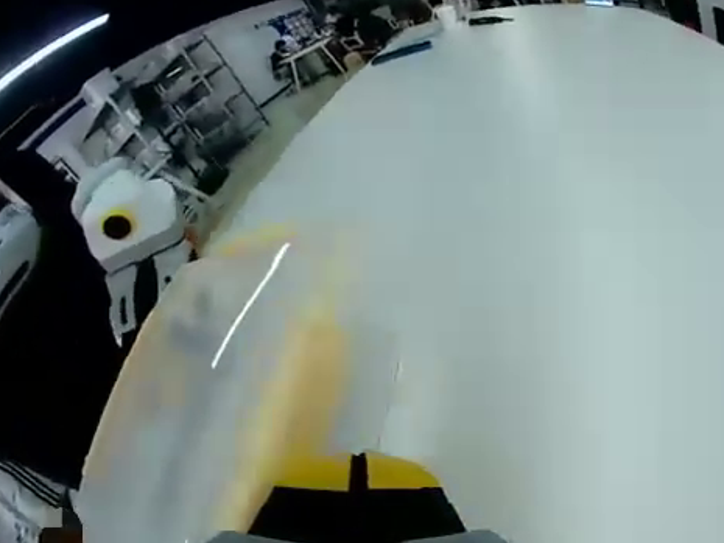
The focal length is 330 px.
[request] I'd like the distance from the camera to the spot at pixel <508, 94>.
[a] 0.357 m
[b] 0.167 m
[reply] a
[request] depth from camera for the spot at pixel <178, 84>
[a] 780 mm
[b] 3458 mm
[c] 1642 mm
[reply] b
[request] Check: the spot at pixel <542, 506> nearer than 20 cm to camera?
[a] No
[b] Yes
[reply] b
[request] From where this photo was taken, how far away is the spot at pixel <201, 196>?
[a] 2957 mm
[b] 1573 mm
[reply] a
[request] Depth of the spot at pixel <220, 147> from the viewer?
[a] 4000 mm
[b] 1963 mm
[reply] a
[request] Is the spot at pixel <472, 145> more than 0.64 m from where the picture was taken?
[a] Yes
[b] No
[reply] b
